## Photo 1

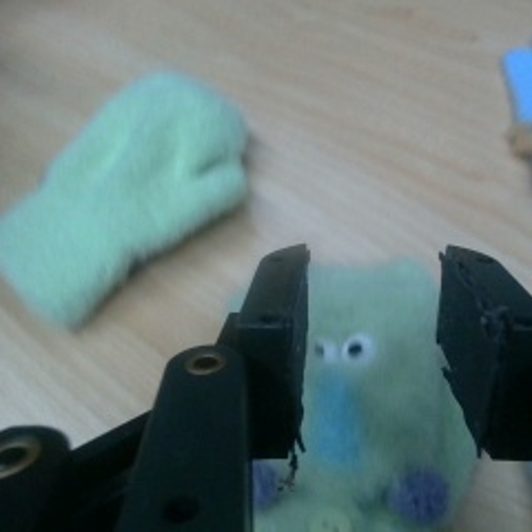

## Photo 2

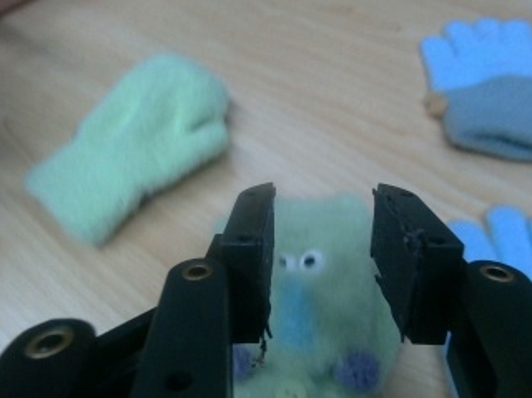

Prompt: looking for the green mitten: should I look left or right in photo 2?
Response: left

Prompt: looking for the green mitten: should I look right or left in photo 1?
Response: left

